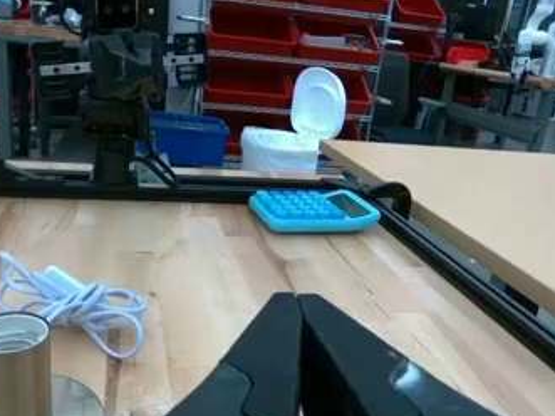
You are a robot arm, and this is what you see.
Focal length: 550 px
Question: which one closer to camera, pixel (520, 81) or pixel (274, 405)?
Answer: pixel (274, 405)

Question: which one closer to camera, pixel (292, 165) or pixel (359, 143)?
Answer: pixel (359, 143)

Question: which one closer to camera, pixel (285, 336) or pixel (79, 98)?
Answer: pixel (285, 336)

